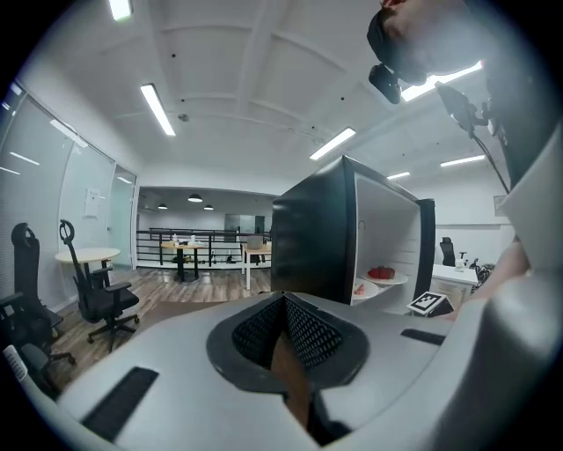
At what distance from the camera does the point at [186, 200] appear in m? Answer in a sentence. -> The distance from the camera to the point at [186, 200] is 4.0 metres.
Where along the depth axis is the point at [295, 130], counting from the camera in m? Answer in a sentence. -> From the viewpoint of this photo, the point at [295, 130] is 2.3 metres away.
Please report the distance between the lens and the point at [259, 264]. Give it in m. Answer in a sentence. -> Looking through the camera, the point at [259, 264] is about 3.8 metres away.
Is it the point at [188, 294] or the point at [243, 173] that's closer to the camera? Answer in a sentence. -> Of the point at [243, 173] and the point at [188, 294], the one nearer the lens is the point at [188, 294].
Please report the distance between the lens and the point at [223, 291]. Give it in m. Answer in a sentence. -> The depth at the point at [223, 291] is 2.1 metres.
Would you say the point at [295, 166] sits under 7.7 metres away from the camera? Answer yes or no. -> Yes
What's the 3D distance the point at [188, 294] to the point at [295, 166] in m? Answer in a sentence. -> Taking depth into account, the point at [188, 294] and the point at [295, 166] are 4.1 metres apart.
